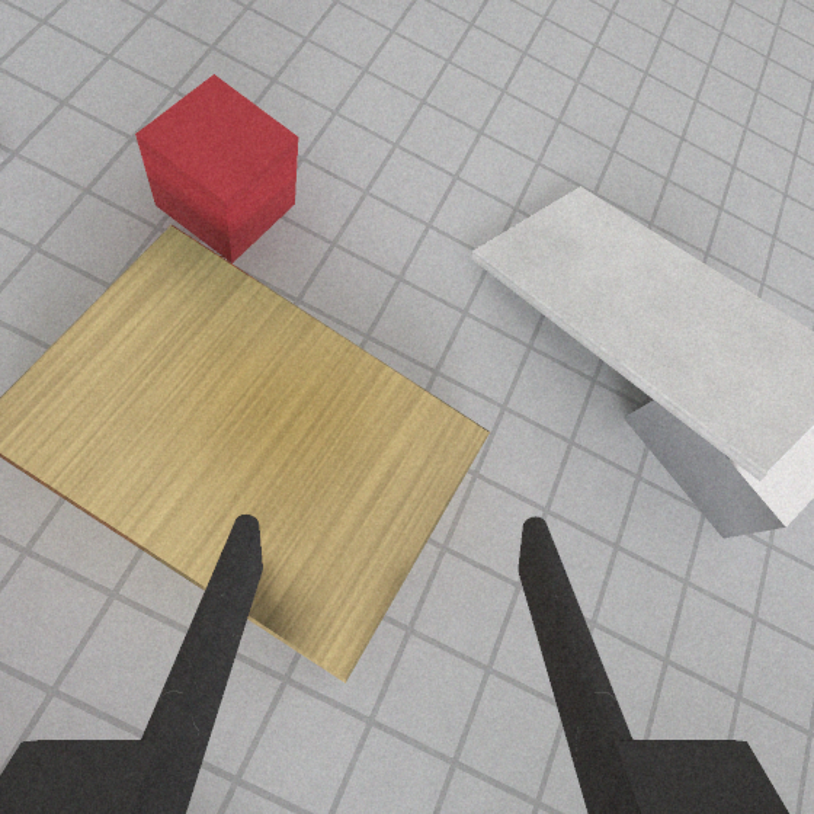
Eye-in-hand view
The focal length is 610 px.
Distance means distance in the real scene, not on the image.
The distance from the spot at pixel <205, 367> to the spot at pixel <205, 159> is 6 centimetres.
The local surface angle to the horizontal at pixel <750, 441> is 19 degrees.
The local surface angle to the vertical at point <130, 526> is 89 degrees.
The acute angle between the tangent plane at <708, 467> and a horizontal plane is 90 degrees.
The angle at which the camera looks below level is 68 degrees.
